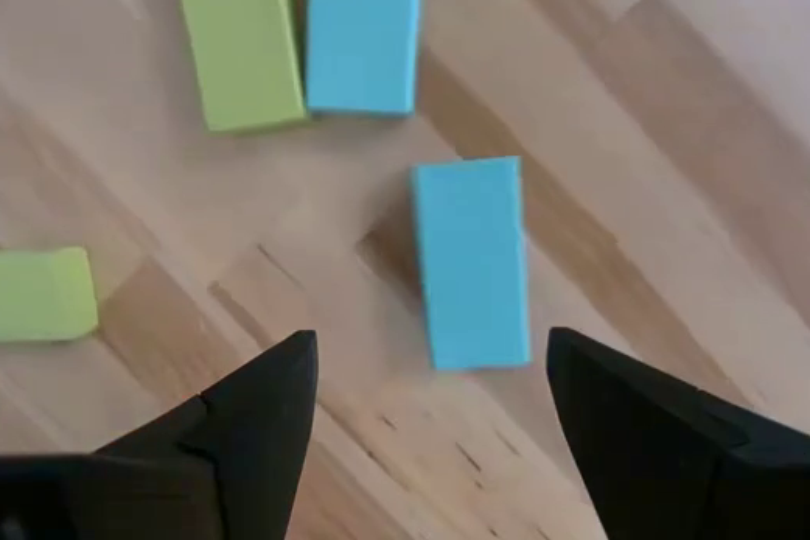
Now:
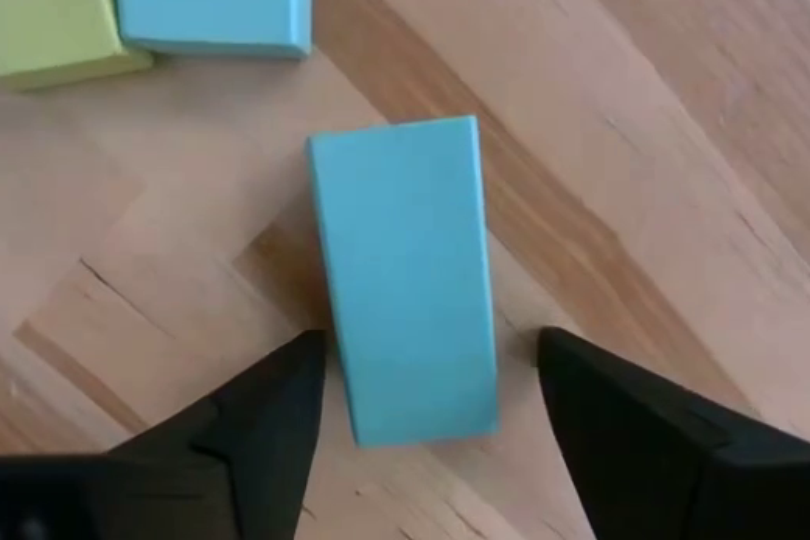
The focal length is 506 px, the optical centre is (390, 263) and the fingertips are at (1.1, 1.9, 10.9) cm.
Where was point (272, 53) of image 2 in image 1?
[390, 115]
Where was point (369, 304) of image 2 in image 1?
[445, 272]
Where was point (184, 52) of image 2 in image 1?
[337, 113]
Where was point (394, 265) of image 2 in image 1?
[463, 249]
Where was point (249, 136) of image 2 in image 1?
[370, 166]
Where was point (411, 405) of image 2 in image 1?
[469, 341]
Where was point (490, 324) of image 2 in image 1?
[523, 291]
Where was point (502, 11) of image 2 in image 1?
[536, 87]
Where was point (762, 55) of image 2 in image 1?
[709, 114]
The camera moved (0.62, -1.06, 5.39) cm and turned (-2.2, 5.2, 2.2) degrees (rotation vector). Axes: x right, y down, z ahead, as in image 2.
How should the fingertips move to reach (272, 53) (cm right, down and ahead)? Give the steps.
Same point in image 1: (390, 115)
Lens distortion: small
Corrected for the turn = (390, 115) rotated by (2.2, -5.2, -2.2) degrees = (338, 94)
Disparity in x = 338 − 272 = 66 px
Pixels from centre = 338 − 390 = -52 px
Depth = (focal length × move right − pixels from centre × move ahead) / disparity = (506 × 0.62 − (-52) × 5.39) / 66 = (313.72 − (-280.28)) / 66 = 594 / 66 = 9.0 cm
Right of the camera = (x − centre x) × depth / focal length = (272 − 390) × 9.0 / 506 = -2.1 cm
Down from the camera = (y − centre y) × depth / focal length = (53 − 263) × 9.0 / 506 = -3.7 cm
Offset = (right, down, depth) − fingertips = (-2.1, -3.7, 9.0) − (1.1, 1.9, 10.9) = (-3.2, -5.6, -1.9) cm
Between the fingers? no
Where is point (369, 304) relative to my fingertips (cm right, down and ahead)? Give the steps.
Same point in image 1: (445, 272)
Lens distortion: small
Corrected for the turn = (445, 272) rotated by (2.2, -5.2, -2.2) degrees = (399, 251)
Disparity in y = 251 − 304 = -53 px
Pixels from centre = 251 − 263 = -12 px
Depth = (focal length × move down − pixels from centre × move ahead) / disparity = (506 × (-1.06) − (-12) × 5.39) / (-53) = (-536.36 − (-64.68)) / (-53) = -471.68 / (-53) = 8.9 cm
Right of the camera = (x − centre x) × depth / focal length = (369 − 390) × 8.9 / 506 = -0.4 cm
Down from the camera = (y − centre y) × depth / focal length = (304 − 263) × 8.9 / 506 = 0.7 cm
Offset = (right, down, depth) − fingertips = (-0.4, 0.7, 8.9) − (1.1, 1.9, 10.9) = (-1.5, -1.2, -2.0) cm
Between the fingers? maybe
